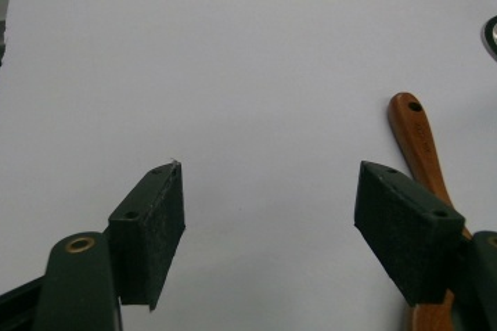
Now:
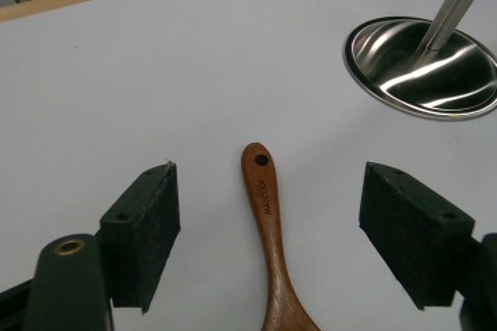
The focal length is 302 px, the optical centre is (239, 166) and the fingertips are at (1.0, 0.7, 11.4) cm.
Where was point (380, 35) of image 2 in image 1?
out of view
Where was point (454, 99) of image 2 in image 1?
out of view
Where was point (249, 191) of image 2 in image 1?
[402, 132]
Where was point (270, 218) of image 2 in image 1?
[430, 155]
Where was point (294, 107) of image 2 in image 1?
[436, 73]
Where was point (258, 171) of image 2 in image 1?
[412, 115]
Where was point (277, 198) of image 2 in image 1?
[432, 140]
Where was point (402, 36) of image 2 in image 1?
out of view
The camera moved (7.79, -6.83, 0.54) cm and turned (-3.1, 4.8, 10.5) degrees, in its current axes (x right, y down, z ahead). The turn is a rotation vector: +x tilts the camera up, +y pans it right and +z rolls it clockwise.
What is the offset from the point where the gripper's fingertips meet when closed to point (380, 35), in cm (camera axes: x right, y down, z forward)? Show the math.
In image 1: out of view, so can't triangulate
Depth ≈ 29.4 cm
Right of the camera ≈ 13.8 cm
Down from the camera ≈ -12.9 cm
From the fingertips = (right, down, depth) - fingertips = (13.8, -12.9, 29.4) - (1.0, 0.7, 11.4) = (12.8, -13.6, 18.0) cm
Between the fingers? no
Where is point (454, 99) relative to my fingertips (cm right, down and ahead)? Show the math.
In image 1: out of view, so can't triangulate
Depth ≈ 25.2 cm
Right of the camera ≈ 18.2 cm
Down from the camera ≈ -5.7 cm
From the fingertips = (right, down, depth) - fingertips = (18.2, -5.7, 25.2) - (1.0, 0.7, 11.4) = (17.2, -6.4, 13.8) cm
Between the fingers? no
